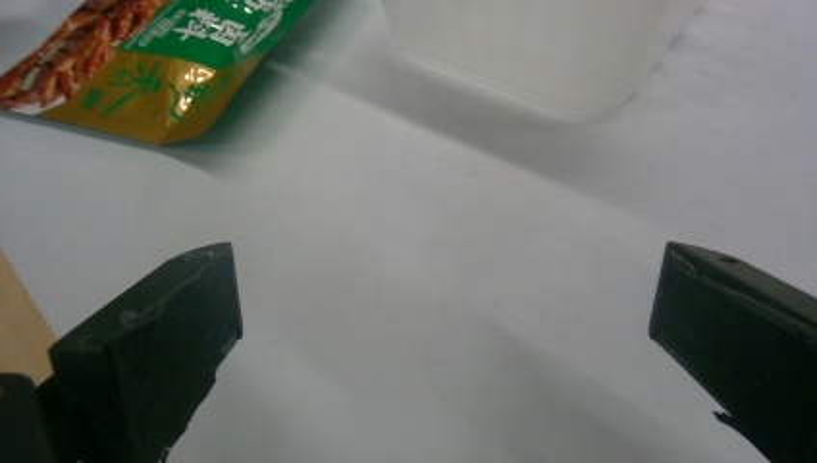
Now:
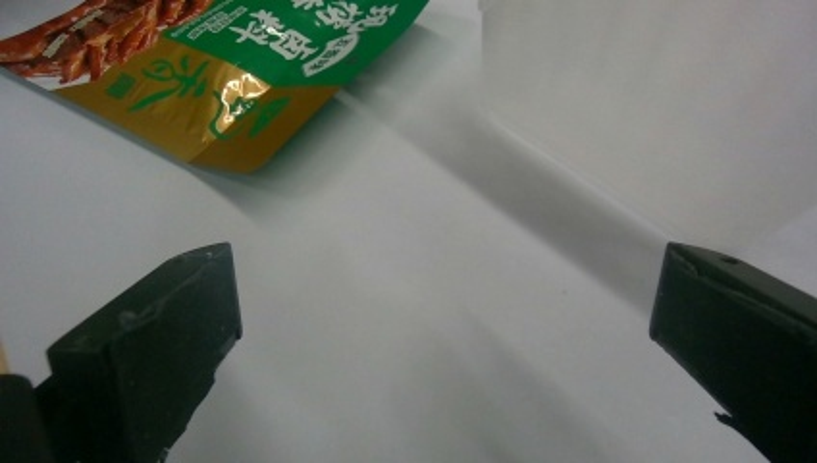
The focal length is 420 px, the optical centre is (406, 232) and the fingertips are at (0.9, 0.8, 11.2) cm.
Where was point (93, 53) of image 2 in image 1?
[62, 77]
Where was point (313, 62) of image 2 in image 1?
[247, 42]
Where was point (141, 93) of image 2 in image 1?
[110, 100]
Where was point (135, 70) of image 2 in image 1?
[101, 83]
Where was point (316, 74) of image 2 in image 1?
[250, 50]
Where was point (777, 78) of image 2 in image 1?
out of view
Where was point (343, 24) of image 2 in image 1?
[270, 6]
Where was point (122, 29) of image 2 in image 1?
[83, 52]
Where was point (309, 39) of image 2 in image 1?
[243, 25]
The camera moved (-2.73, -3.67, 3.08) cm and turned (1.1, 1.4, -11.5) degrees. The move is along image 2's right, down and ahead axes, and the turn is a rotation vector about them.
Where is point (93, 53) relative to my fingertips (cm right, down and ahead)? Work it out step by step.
In image 1: (62, 77)
Lens distortion: small
With the camera's turn undone = (62, 77) rotated by (-1.1, -1.4, 11.5) degrees = (85, 16)
Shift in y = 16 - 53 = -37 px
Pixels from centre = 16 - 232 = -216 px
Depth = (focal length × move down - pixels from centre × move ahead) / shift = (420 × (-3.67) - (-216) × 3.08) / (-37) = (-1541.4 - (-665.28)) / (-37) = -876.12 / (-37) = 23.7 cm
Right of the camera ≈ -17.9 cm
Down from the camera ≈ -10.2 cm
From the fingertips = (right, down, depth) - fingertips = (-17.9, -10.2, 23.7) - (0.9, 0.8, 11.2) = (-18.8, -11.0, 12.5) cm
Between the fingers? no
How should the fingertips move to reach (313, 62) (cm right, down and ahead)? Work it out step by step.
In image 1: (247, 42)
Lens distortion: small
With the camera's turn undone = (247, 42) rotated by (-1.1, -1.4, 11.5) degrees = (277, 21)
Shift in y = 21 - 62 = -41 px
Pixels from centre = 21 - 232 = -211 px
Depth = (focal length × move down - pixels from centre × move ahead) / shift = (420 × (-3.67) - (-211) × 3.08) / (-41) = (-1541.4 - (-649.88)) / (-41) = -891.52 / (-41) = 21.7 cm
Right of the camera ≈ -4.9 cm
Down from the camera ≈ -8.9 cm
From the fingertips = (right, down, depth) - fingertips = (-4.9, -8.9, 21.7) - (0.9, 0.8, 11.2) = (-5.8, -9.7, 10.5) cm
Between the fingers? no
